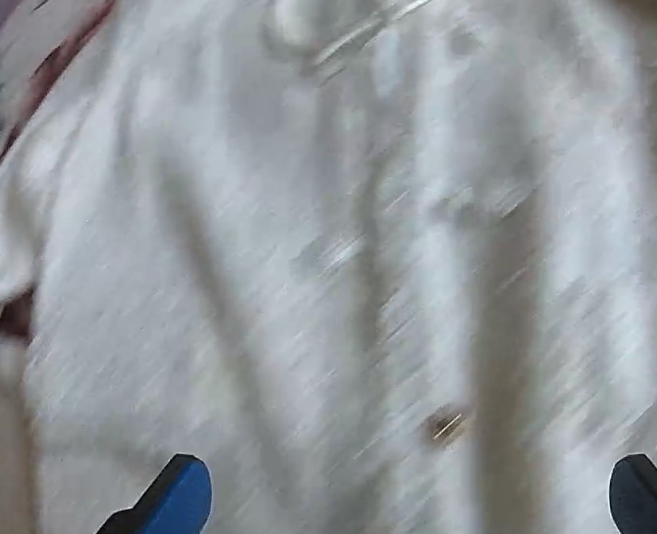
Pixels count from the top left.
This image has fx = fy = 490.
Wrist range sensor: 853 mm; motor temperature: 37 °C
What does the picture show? A blurry close-up of a rumpled, whitish piece of fabric with soft folds, with the blue and black tips of a gripper at the bottom edge.
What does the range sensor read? 853 mm
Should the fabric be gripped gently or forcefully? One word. Gently
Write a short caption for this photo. A gripper hovers over crumpled pale fabric.
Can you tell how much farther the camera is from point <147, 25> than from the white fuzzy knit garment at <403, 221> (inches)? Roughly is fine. Just about 4 inches.
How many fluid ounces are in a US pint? 16 US fluid ounces
